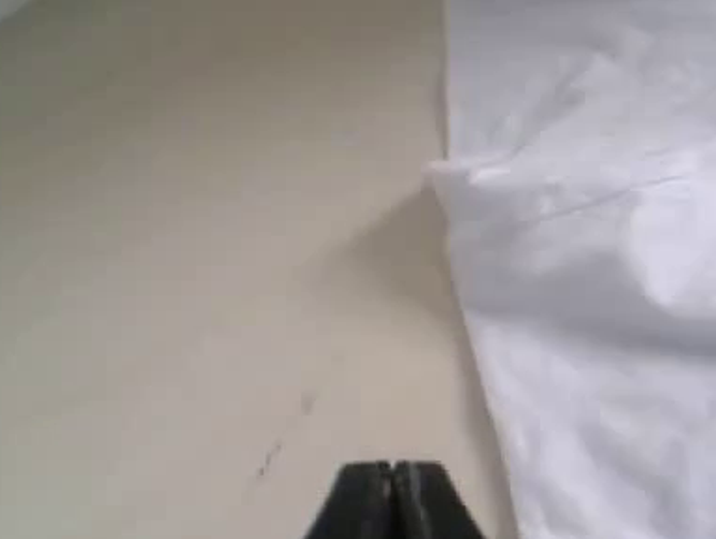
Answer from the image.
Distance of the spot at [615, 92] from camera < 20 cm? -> no
